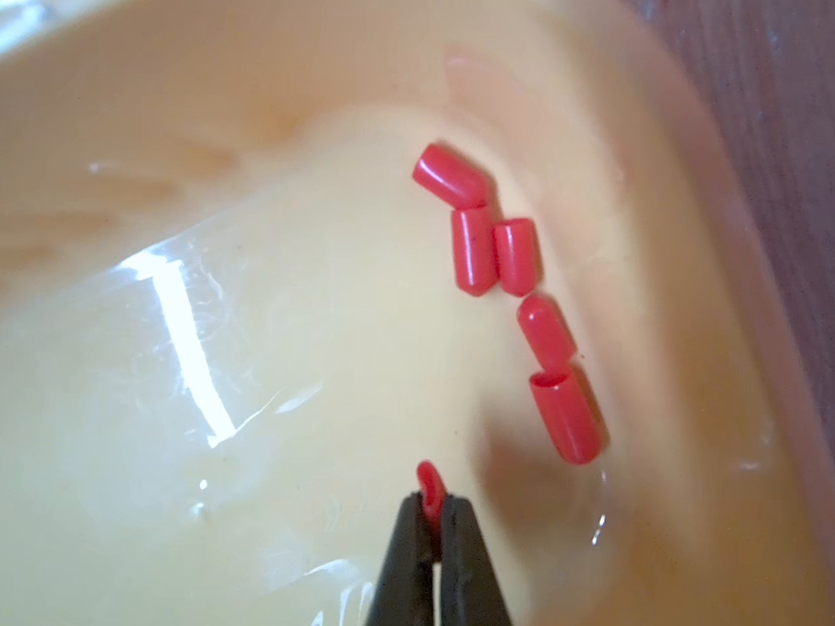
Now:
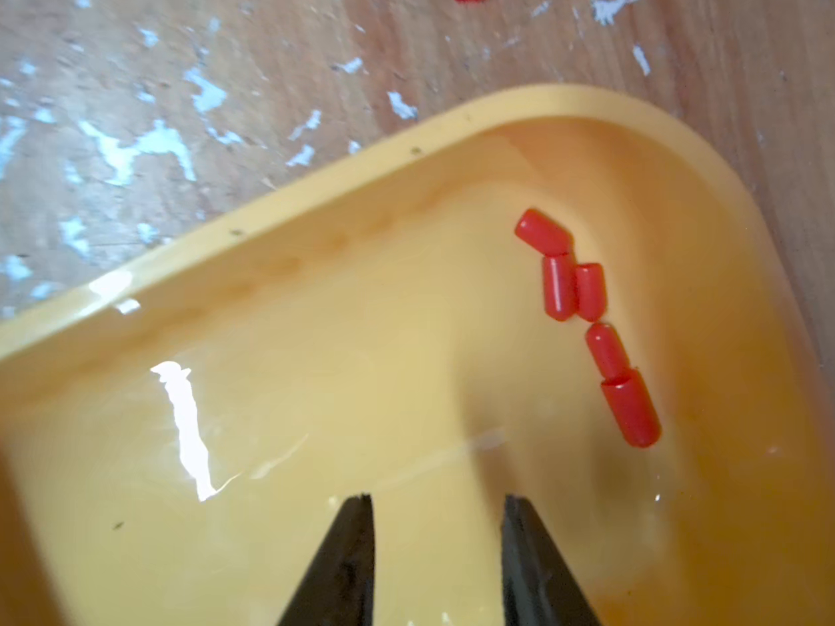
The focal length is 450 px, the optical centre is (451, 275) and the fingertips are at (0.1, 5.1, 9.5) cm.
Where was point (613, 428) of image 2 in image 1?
[546, 437]
